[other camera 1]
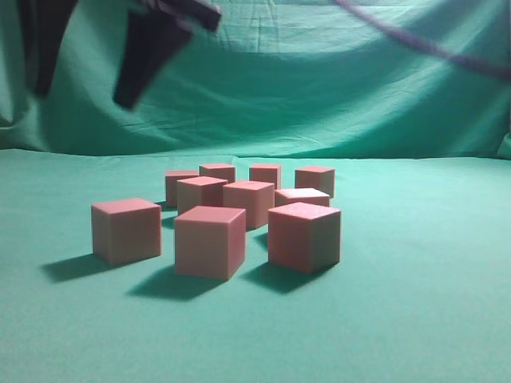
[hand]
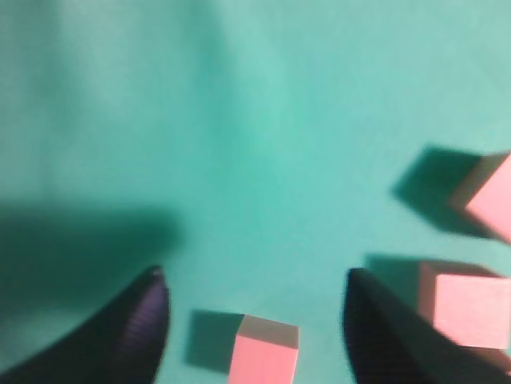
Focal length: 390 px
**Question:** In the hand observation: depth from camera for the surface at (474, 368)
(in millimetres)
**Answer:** The depth is 69 mm.

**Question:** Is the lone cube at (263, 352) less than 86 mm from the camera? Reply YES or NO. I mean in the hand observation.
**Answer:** NO

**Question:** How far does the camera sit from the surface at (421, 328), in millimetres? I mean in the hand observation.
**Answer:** Roughly 83 mm.

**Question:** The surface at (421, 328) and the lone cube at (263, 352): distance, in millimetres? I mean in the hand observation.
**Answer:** Somewhere around 130 mm.

